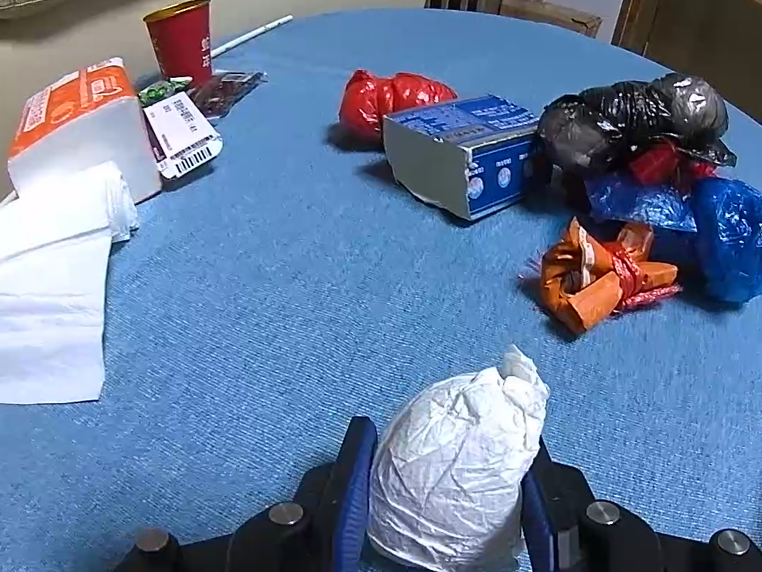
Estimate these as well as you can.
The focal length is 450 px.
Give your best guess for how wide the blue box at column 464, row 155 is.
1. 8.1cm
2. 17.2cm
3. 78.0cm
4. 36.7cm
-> 1. 8.1cm
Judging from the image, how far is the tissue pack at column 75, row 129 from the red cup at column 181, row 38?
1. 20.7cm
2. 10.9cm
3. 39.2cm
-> 1. 20.7cm
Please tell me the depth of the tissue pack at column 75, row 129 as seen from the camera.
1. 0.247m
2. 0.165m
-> 2. 0.165m
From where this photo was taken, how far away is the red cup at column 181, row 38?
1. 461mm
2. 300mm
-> 2. 300mm
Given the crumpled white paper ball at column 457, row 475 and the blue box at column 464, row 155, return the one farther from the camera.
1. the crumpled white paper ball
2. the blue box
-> 2. the blue box
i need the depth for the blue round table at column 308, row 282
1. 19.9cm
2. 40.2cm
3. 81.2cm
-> 1. 19.9cm
